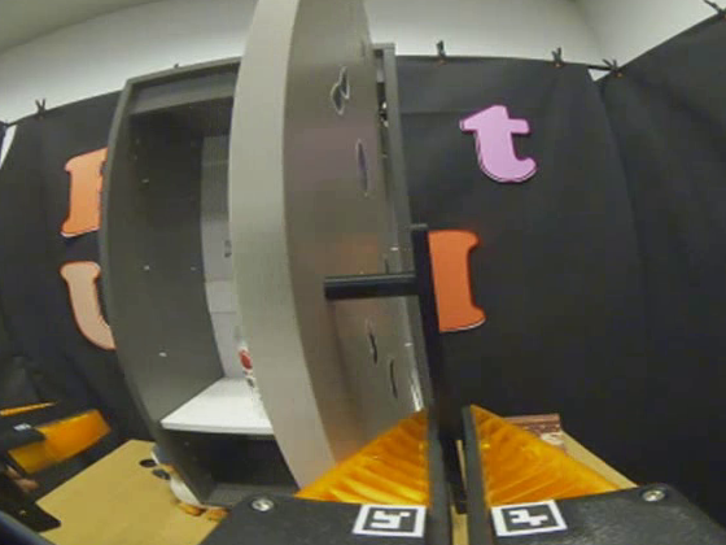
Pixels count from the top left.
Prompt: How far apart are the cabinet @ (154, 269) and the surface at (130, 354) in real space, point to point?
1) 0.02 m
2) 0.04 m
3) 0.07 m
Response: 3

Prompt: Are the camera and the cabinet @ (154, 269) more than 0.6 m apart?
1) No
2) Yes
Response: 1

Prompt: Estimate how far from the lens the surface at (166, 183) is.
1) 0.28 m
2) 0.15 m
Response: 1

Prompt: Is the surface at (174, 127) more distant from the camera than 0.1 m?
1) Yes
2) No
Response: 1

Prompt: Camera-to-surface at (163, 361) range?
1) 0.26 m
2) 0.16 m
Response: 1

